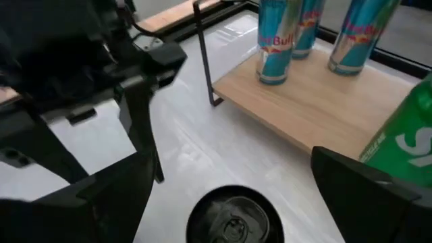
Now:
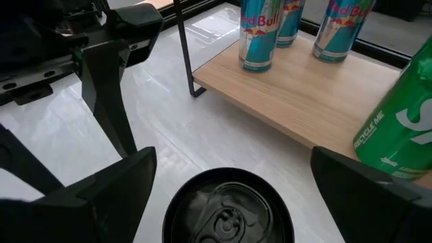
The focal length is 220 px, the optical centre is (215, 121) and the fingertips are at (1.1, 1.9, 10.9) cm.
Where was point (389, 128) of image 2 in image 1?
[389, 149]
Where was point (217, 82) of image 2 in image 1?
[234, 94]
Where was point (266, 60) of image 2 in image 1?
[282, 74]
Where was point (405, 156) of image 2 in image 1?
[405, 175]
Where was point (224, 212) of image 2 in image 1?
[232, 220]
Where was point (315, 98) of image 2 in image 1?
[327, 111]
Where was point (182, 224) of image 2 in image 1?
[200, 226]
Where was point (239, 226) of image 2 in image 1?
[243, 232]
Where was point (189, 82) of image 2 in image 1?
[209, 92]
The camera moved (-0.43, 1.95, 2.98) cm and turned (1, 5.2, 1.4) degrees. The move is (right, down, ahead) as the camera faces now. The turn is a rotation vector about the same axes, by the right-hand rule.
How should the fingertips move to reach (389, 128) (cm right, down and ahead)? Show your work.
Same point in image 1: (389, 149)
Lens distortion: small
Corrected for the turn = (389, 149) rotated by (-1, -5.2, -1.4) degrees = (360, 147)
Disparity in x = 360 - 389 = -29 px
Pixels from centre = 360 - 215 = 145 px
Depth = (focal length * move right - pixels from centre * move ahead) / disparity = (220 * (-0.43) - 145 * 2.98) / (-29) = (-94.6 - 432.1) / (-29) = -526.7 / (-29) = 18.2 cm
Right of the camera: about 14.6 cm
Down from the camera: about 0.6 cm
From the fingertips = (right, down, depth) - fingertips = (14.6, 0.6, 18.2) - (1.1, 1.9, 10.9) = (13.5, -1.3, 7.3) cm
Between the fingers? no
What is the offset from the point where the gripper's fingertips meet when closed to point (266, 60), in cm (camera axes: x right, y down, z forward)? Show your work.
Same point in image 1: (282, 74)
Lens distortion: small
Corrected for the turn = (282, 74) rotated by (-1, -5.2, -1.4) degrees = (259, 78)
Disparity in y = 78 - 60 = 18 px
Pixels from centre = 78 - 121 = -43 px
Depth = (focal length * move down - pixels from centre * move ahead) / disparity = (220 * 1.95 - (-43) * 2.98) / 18 = (429 - (-128.14)) / 18 = 557.14 / 18 = 31.0 cm
Right of the camera: about 7.3 cm
Down from the camera: about -8.7 cm
From the fingertips = (right, down, depth) - fingertips = (7.3, -8.7, 31.0) - (1.1, 1.9, 10.9) = (6.2, -10.6, 20.1) cm
Between the fingers? no
